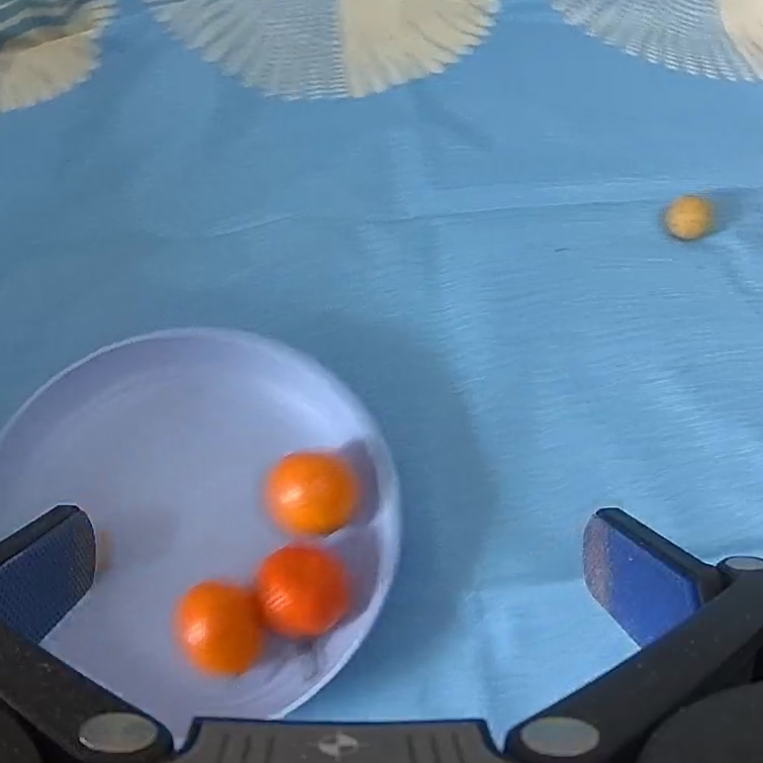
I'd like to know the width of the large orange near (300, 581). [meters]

~0.036 m

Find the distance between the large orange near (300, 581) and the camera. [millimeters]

~278 mm

